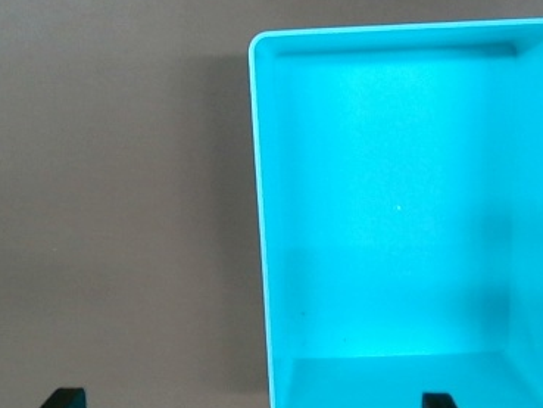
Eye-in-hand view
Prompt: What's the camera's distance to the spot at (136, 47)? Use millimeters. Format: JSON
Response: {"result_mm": 524}

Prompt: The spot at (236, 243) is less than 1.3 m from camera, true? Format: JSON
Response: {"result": true}

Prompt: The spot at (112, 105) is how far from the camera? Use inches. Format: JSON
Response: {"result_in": 21.1}

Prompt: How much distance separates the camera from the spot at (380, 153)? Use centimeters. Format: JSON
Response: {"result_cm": 52.8}

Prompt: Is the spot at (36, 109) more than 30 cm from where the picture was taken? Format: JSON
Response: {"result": true}

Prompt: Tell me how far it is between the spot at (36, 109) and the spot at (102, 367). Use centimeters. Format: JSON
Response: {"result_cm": 26.4}

